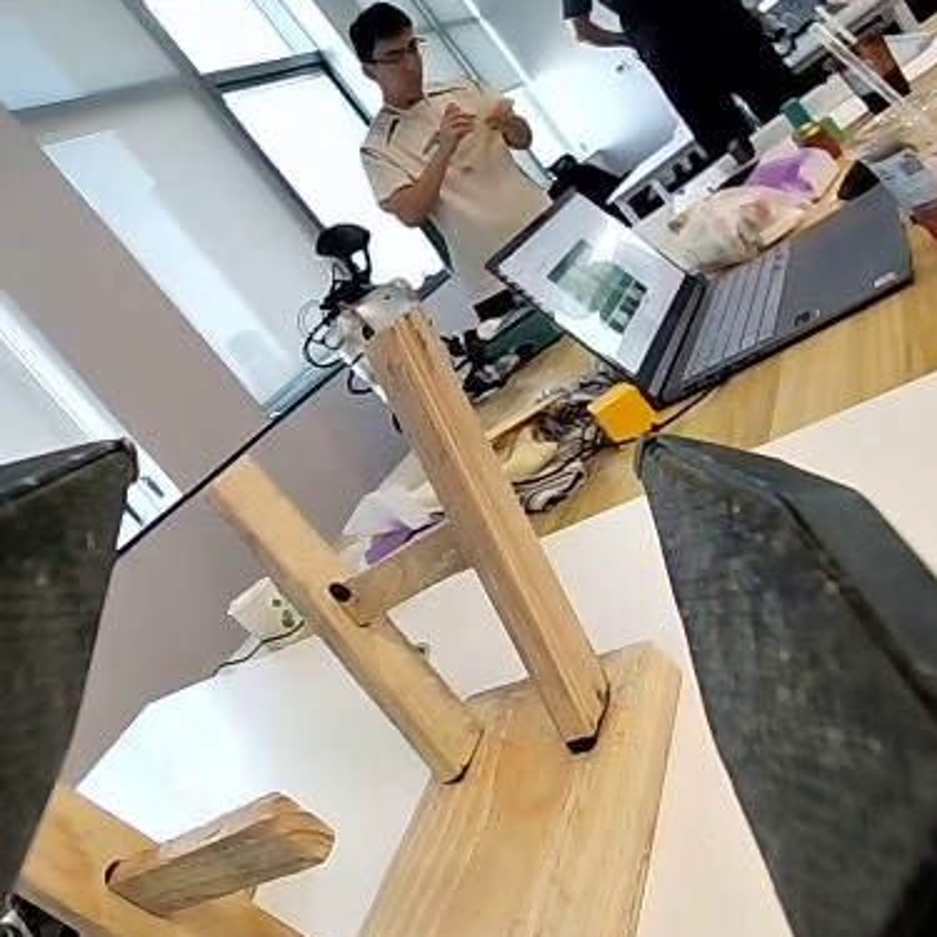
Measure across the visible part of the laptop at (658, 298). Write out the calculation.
Physical size ≈ 32.8 cm
Opposite edges: (529, 301), (883, 295)
Size in the image = √((883 - 529)² + (301 - 295)²) = 354 px
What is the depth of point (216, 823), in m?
0.255
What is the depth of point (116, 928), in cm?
28.4
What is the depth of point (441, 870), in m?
0.355
